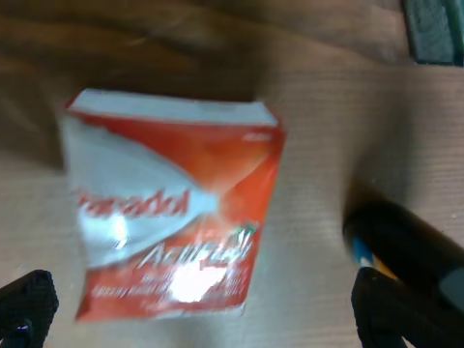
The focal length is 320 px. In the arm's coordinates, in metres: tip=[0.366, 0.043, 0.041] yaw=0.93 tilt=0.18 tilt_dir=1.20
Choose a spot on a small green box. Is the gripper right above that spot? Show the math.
Small green box: pixel (455, 27)
Spot straight below the gripper: (185, 249)
Offset right in the image ≈ 0.103 m
Offset up in the image ≈ 0.074 m
Image right, in the arm's axes = (cos(yaw), sin(yaw)) = (cos(0.93), sin(0.93)) = (0.598, 0.802)
Image up, in the arm's axes = (-sin(yaw), cos(yaw)) = (-0.802, 0.598)
Move = offset right · image right + offset up · image up = 0.103 · (0.598, 0.802) + 0.074 · (-0.802, 0.598) = (0.002, 0.127) m
Goal = tip + move = (0.366, 0.043) + (0.002, 0.127) = (0.368, 0.170) m
Length of the move = √(0.002² + 0.127²) = 0.127 m
Lined up (within 0.02 m)? 0.127 ≥ 0.02, so no
